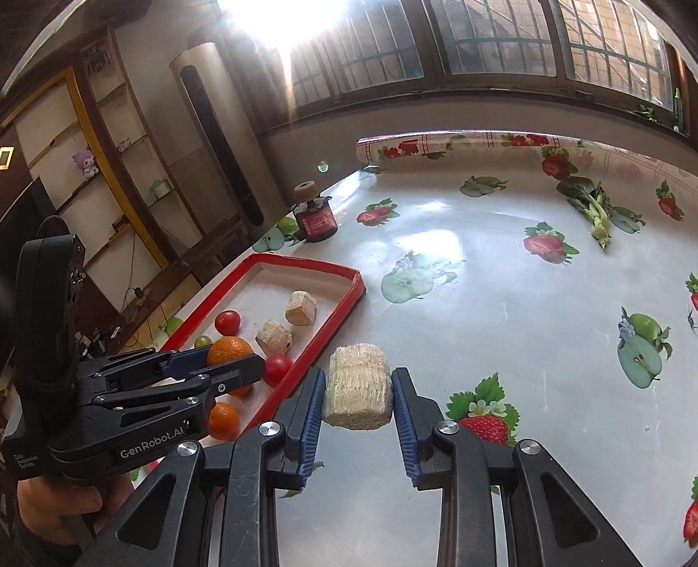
Range to the surface at column 341, row 418? -> 10.2 cm from the camera.
Say whether the surface at column 485, row 80 is located less than 160 cm from the camera that shot this. (Y/N) -> Y
Looking at this photo, is the surface at column 160, row 492 or the surface at column 483, row 369 farther from where the picture was taken? -> The surface at column 483, row 369 is deeper.
The surface at column 341, row 418 from the surface at column 160, row 492, distance? -> Roughly 7.5 cm in a straight line.
